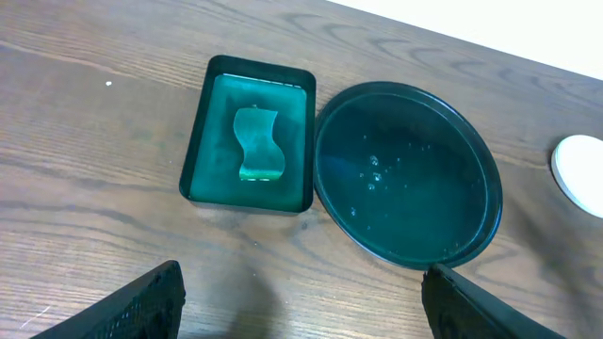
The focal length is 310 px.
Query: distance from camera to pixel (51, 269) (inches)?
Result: The distance between the lens and pixel (51, 269) is 14.6 inches.
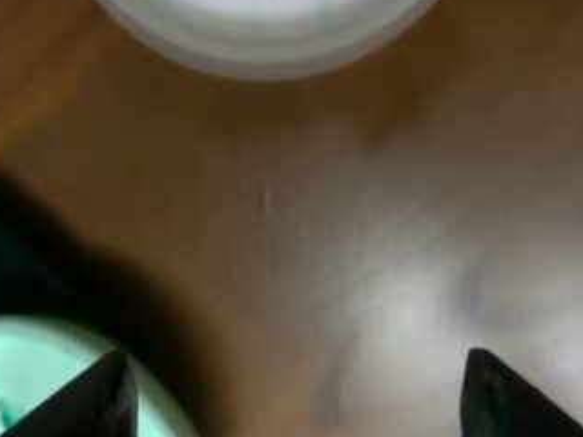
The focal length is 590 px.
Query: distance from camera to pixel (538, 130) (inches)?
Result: The distance between the lens and pixel (538, 130) is 9.6 inches.
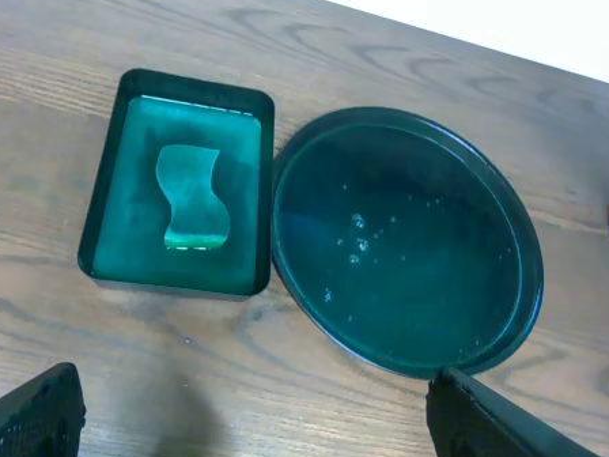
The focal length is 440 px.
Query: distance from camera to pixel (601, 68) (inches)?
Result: The distance between the lens and pixel (601, 68) is 33.5 inches.
